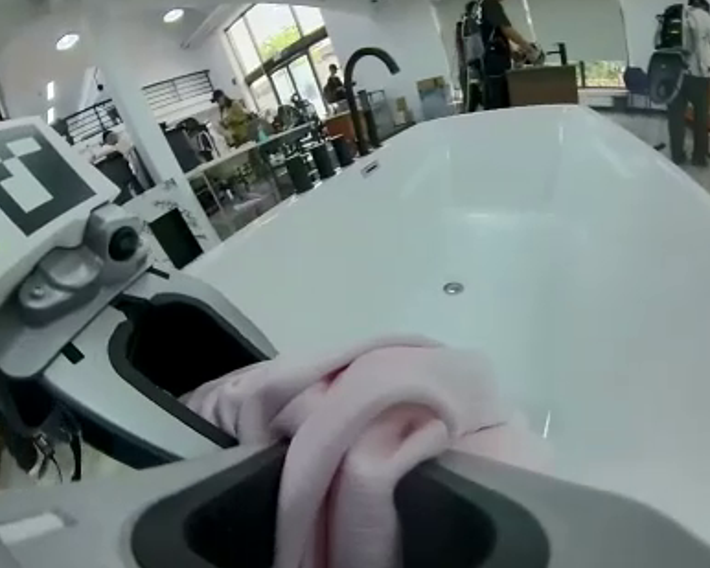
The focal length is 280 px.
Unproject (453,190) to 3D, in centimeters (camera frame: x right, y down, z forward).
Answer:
(46.6, -44.8, 126.5)

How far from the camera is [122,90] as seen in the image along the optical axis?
5.469 ft

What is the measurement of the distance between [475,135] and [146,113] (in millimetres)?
2586

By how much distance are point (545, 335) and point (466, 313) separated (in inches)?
8.90

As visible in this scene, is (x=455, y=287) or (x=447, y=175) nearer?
(x=455, y=287)

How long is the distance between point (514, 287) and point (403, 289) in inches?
13.53

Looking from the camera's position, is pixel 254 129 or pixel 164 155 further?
pixel 254 129

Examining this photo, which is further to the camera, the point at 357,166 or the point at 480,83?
the point at 480,83

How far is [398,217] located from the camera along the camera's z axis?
91.1cm

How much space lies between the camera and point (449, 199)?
4.099ft

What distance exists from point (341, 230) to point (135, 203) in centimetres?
181.7

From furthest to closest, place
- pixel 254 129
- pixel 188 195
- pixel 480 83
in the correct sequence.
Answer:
pixel 254 129 → pixel 188 195 → pixel 480 83

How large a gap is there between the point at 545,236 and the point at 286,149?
297.1cm

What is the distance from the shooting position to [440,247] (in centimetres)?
107.6

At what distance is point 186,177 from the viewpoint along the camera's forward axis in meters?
2.273

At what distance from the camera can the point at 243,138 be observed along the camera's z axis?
318.4 cm

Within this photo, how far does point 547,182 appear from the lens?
1032mm

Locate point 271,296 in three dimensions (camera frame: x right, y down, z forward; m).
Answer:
(-0.168, 0.025, 0.541)

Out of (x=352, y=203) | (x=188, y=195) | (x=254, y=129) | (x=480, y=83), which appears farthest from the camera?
(x=254, y=129)

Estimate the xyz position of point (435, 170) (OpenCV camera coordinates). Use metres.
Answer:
(0.345, -0.493, 1.148)

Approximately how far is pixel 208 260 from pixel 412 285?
63.2cm

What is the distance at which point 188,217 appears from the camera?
76.92 inches

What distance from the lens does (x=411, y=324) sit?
0.810 metres
